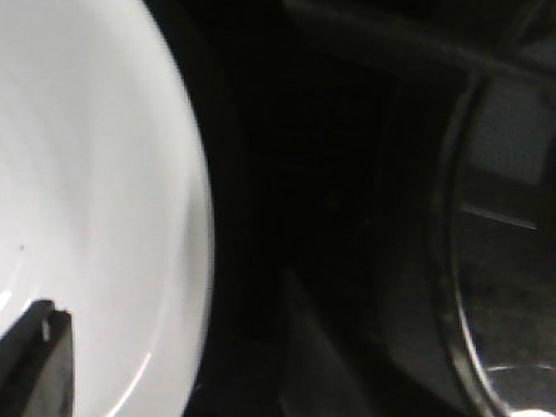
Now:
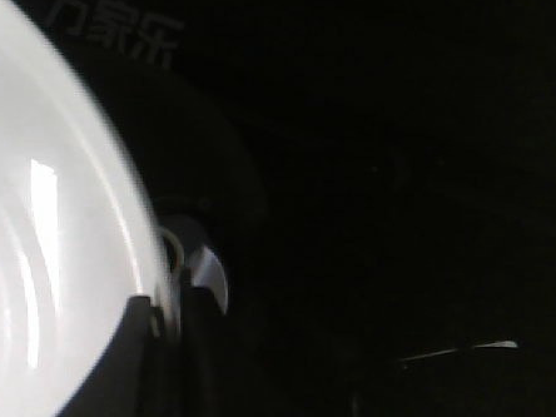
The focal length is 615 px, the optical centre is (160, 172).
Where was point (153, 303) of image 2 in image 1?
on the gripper
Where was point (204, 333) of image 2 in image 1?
on the gripper
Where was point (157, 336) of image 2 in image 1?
on the gripper
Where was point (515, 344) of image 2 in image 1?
out of view
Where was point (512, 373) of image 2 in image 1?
out of view
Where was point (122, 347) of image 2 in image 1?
on the gripper
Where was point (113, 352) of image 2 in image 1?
on the gripper
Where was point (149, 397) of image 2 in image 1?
on the gripper
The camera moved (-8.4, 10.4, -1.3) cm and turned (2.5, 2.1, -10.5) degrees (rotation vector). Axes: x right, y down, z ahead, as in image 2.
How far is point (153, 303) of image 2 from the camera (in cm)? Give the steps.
Same point in image 1: it moves with the camera, so can't triangulate
Estimated depth ≈ 10.6 cm
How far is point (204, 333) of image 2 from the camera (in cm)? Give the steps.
Same point in image 1: it moves with the camera, so can't triangulate
Estimated depth ≈ 9.4 cm
